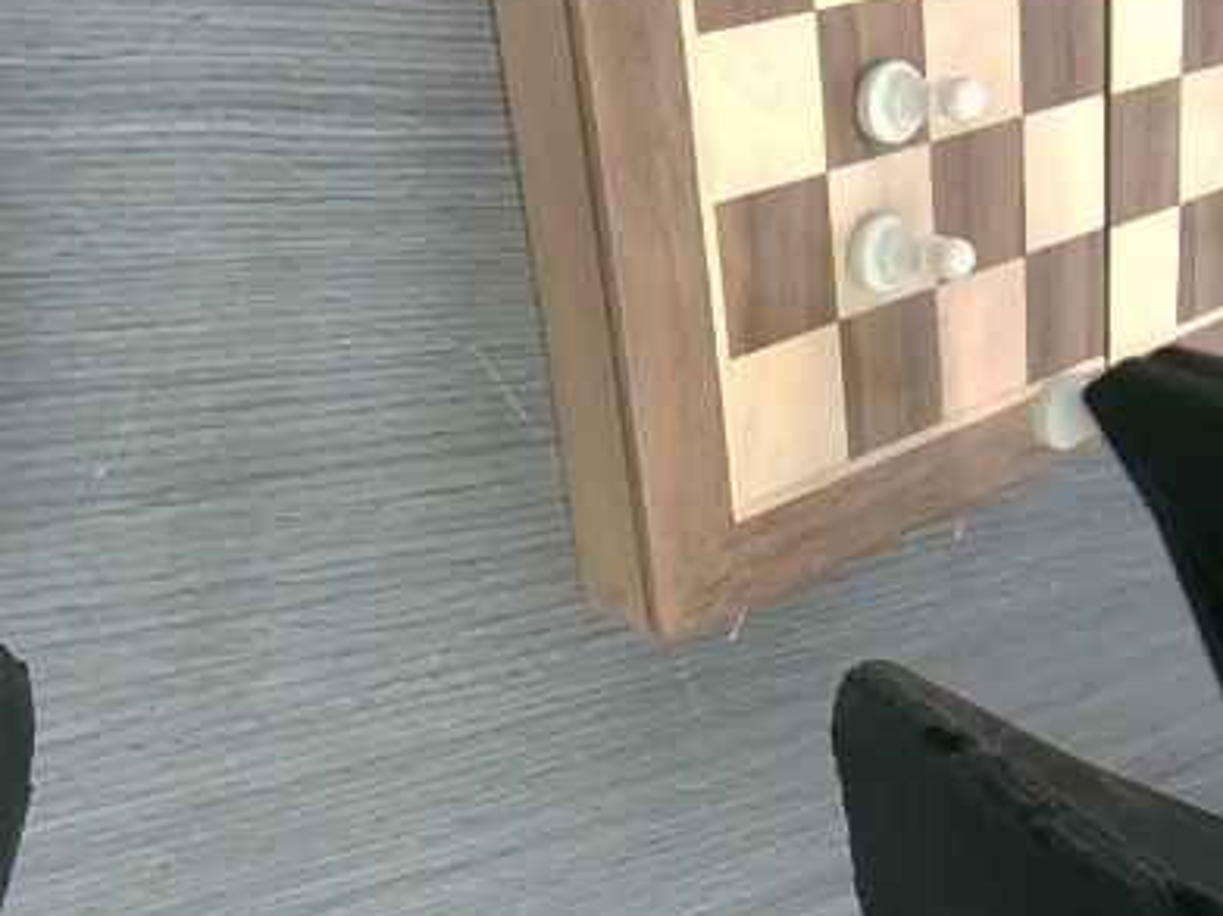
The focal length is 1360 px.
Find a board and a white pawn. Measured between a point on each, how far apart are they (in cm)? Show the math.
Board: at (796, 411), depth ≈ 27.8 cm
White pawn: at (896, 257), depth ≈ 27.1 cm
Gap across the image ≈ 3.6 cm
Depth gap = 27.8 − 27.1 = 0.7 cm
Straight-line distance = √(gap across the image² + depth gap²) = √(3.6² + 0.7²) = 3.7 cm
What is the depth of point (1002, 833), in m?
0.102
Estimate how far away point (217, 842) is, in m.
0.256
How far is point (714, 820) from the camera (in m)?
0.328
